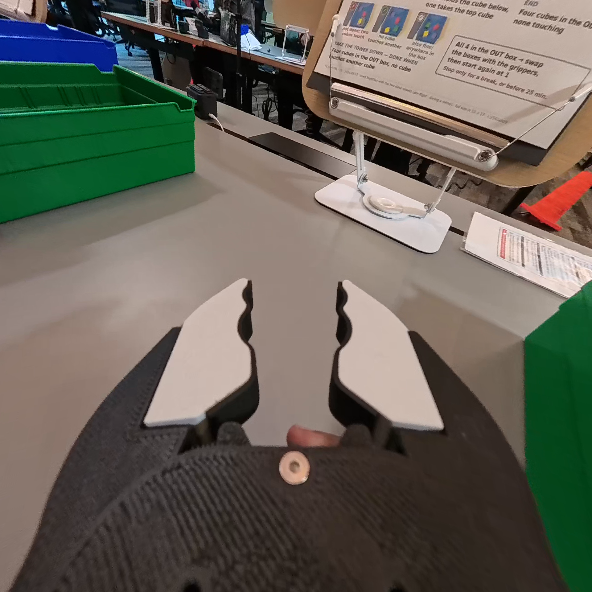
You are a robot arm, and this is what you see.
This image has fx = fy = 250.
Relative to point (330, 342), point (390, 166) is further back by 190.3 cm.
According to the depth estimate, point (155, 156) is 36.4 cm from the camera.
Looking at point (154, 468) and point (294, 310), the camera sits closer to point (154, 468).
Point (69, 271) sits 25.2 cm from the camera.
